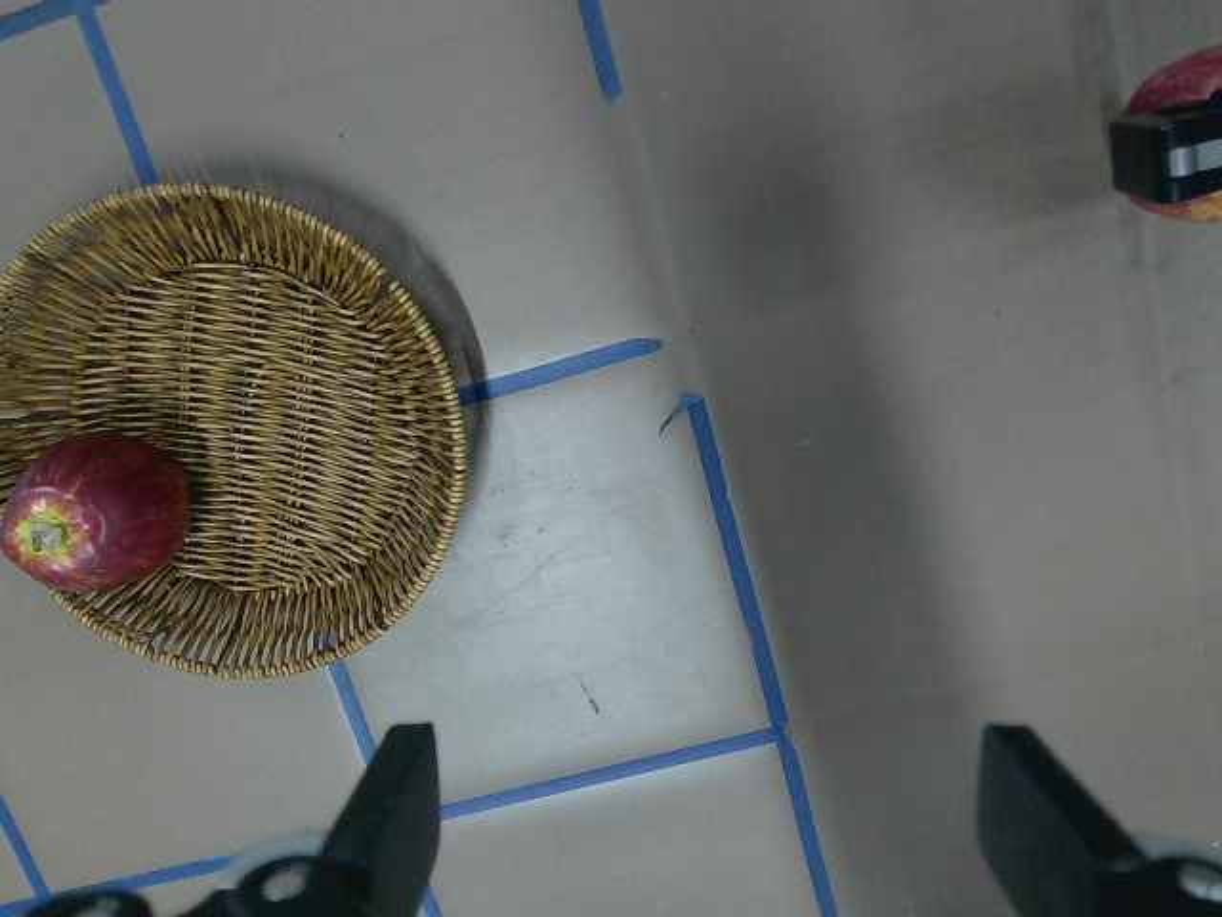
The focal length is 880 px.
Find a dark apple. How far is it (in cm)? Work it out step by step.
Position in the image: (100, 511)
Edge pixels: (94, 432), (94, 589)
Size in pixels = 589 - 432 = 157 px
Real size ≈ 7.5 cm
Depth = focal length · real size / size in pixels = 880 · 7.5 / 157 = 42.0 cm
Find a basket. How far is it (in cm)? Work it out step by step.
Position in the image: (210, 323)
Edge pixels: (232, 190), (232, 675)
Size in pixels = 675 - 190 = 485 px
Real size ≈ 24.9 cm
Depth = focal length · real size / size in pixels = 880 · 24.9 / 485 = 45.2 cm
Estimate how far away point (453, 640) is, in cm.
49.4
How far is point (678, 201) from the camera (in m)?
0.442
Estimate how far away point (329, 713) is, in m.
0.505
